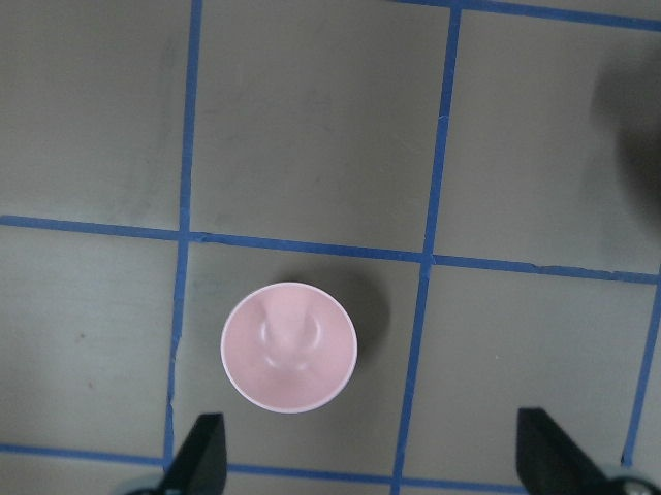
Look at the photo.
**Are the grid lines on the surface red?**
No, the grid lines are blue.

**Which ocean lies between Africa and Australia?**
The Indian Ocean lies between Africa and Australia.

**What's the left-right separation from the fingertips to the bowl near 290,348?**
left by 5.6 cm

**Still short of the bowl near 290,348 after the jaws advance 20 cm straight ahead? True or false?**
true

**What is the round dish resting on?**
A grey surface with blue grid lines

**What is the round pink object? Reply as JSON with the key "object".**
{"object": "bowl"}

